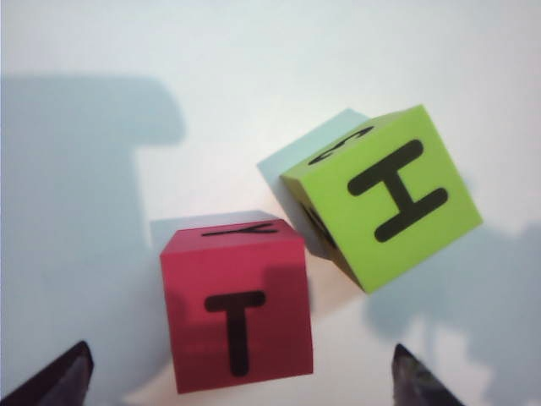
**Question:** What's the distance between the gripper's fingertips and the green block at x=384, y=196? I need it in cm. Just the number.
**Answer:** 7.5

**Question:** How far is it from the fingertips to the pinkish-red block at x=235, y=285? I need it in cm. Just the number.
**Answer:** 3.9

